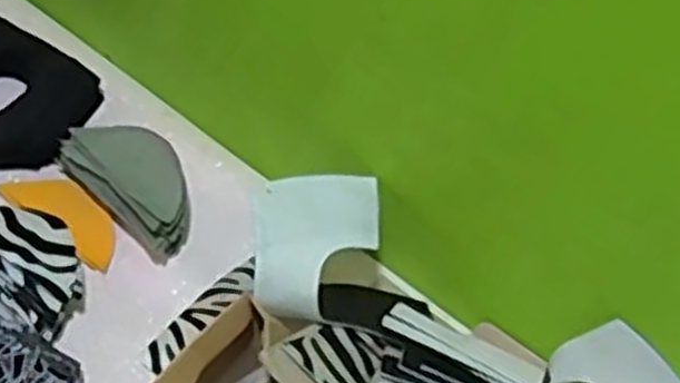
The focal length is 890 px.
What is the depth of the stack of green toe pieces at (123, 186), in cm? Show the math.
Endpoints: (70, 130), (185, 242)
True span ≈ 12.5 cm
Span in the image = √((185 − 70)² + (242 − 130)²) = 161 px
Depth = focal length × true span ÷ span in the image = 890 × 12.5 ÷ 161 = 69.1 cm
